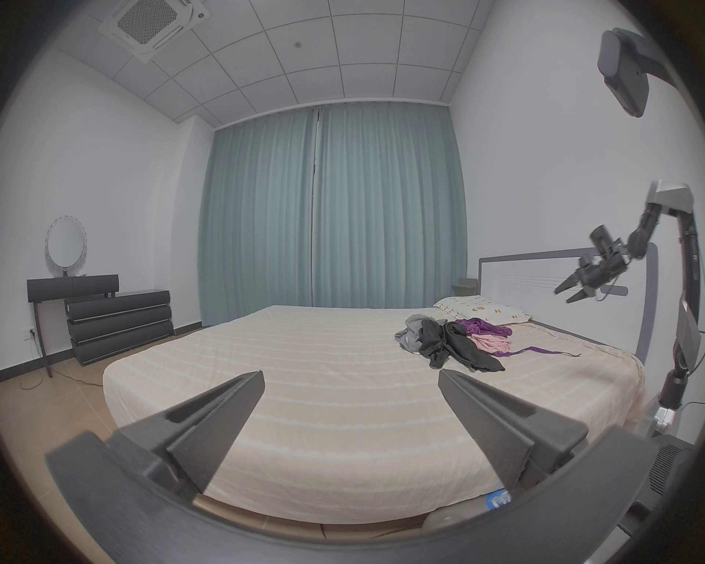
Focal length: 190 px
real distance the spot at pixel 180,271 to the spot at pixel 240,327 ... 1.7 m
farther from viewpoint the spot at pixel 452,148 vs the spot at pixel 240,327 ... the spot at pixel 452,148
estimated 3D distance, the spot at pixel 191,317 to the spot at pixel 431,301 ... 3.0 m
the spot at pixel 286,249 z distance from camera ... 2.0 m
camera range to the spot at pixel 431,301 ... 1.9 m
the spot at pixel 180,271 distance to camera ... 1.8 m
